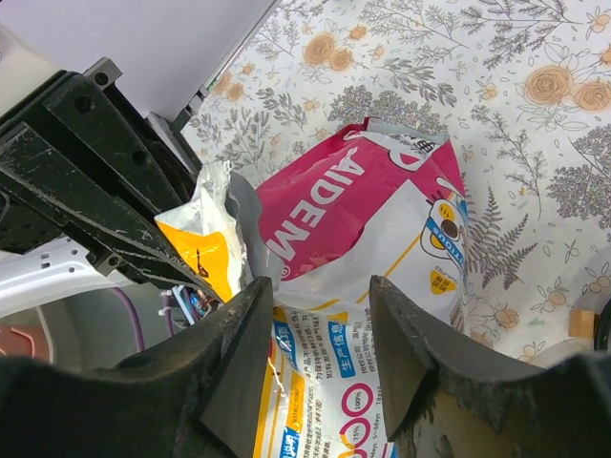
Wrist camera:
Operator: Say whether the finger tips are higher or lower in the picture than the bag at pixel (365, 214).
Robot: lower
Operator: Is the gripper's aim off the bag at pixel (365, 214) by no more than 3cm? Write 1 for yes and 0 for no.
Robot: 0
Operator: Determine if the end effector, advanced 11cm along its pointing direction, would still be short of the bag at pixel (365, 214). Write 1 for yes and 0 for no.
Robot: 0
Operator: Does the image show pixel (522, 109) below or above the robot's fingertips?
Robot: above
